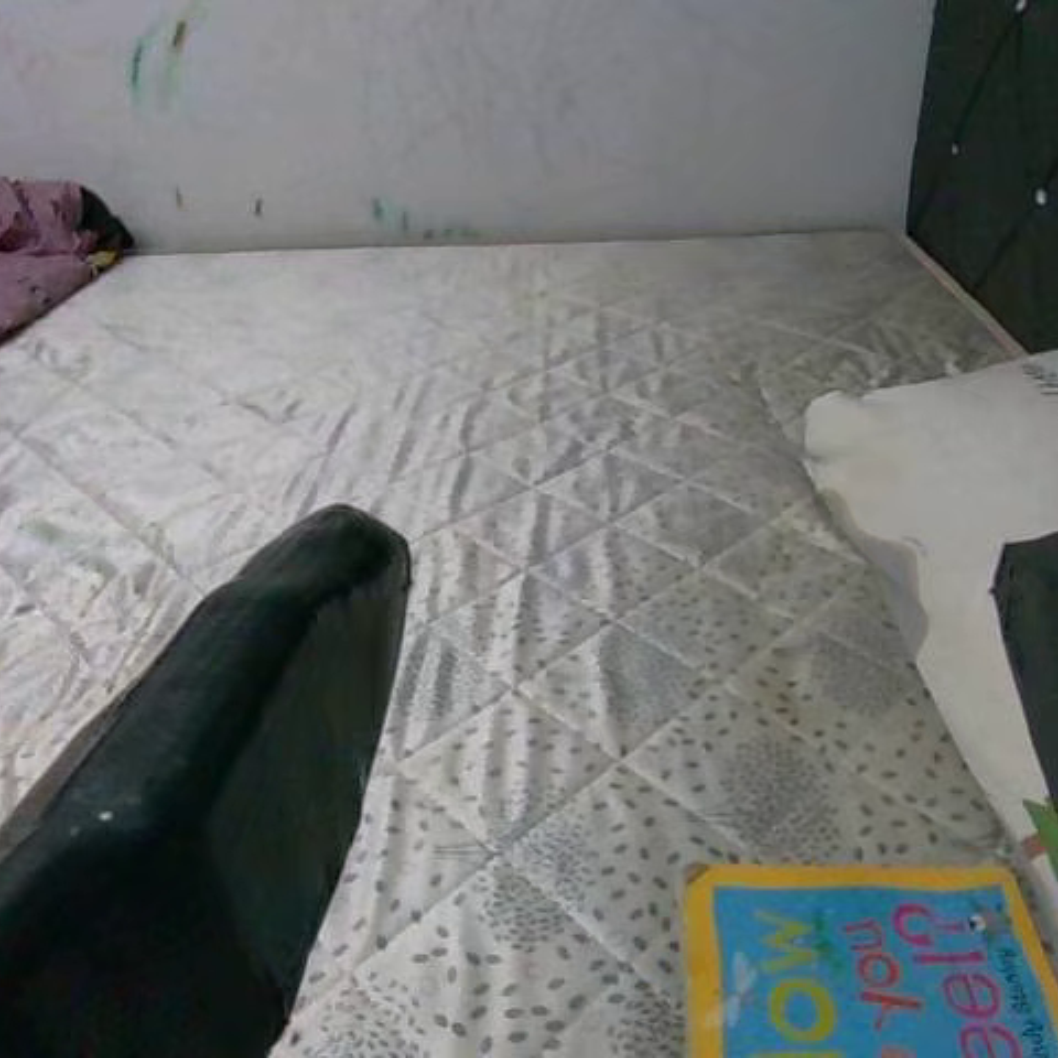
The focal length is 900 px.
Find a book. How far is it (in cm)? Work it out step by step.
Location: (876, 962)
Edges: (686, 962), (1048, 962)
Size in the image = 1048 − 686 = 362 px
Actual size ≈ 18.8 cm
Distance = focal length × actual size ÷ size in the image = 900 × 18.8 ÷ 362 = 46.7 cm
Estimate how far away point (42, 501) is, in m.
0.843
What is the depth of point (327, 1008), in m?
0.450
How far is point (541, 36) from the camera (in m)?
1.299
